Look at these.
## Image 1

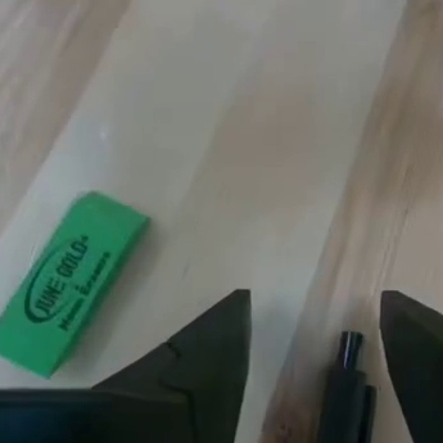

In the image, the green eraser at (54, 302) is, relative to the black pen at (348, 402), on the left.
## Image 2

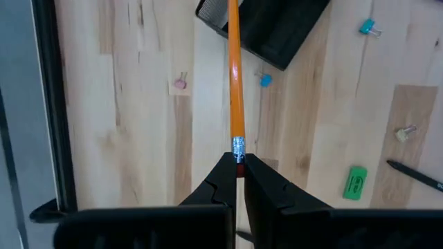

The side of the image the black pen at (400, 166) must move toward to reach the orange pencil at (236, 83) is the left.
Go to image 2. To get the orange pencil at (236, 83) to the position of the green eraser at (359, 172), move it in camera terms 0.177 m right, 0.087 m down and 0.175 m forward.
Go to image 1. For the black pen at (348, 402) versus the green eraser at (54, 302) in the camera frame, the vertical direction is down.
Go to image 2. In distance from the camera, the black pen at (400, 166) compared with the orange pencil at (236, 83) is farther.
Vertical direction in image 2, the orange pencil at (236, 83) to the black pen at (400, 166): down.
